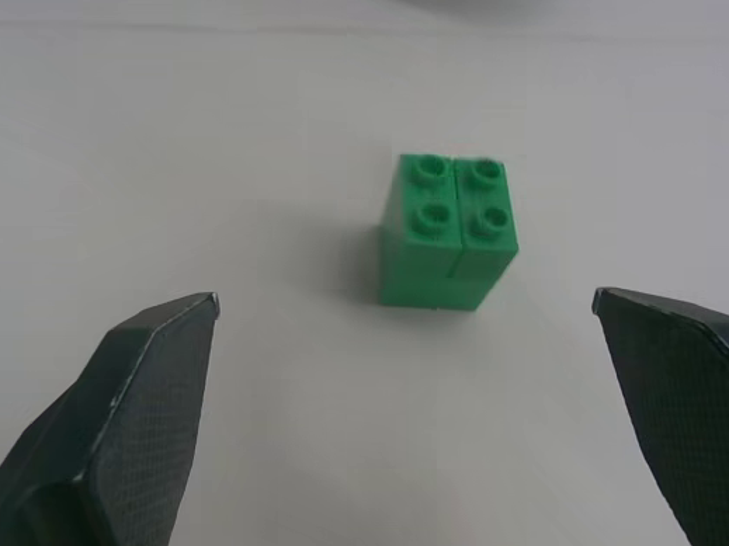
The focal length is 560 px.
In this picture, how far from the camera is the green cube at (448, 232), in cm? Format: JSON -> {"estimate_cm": 14.4}
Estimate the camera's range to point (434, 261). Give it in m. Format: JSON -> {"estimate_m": 0.147}
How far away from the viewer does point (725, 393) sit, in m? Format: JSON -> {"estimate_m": 0.069}
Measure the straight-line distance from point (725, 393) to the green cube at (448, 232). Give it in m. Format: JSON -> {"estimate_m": 0.083}
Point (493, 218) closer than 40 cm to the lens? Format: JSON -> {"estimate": true}
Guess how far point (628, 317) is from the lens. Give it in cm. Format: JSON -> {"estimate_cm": 9.2}
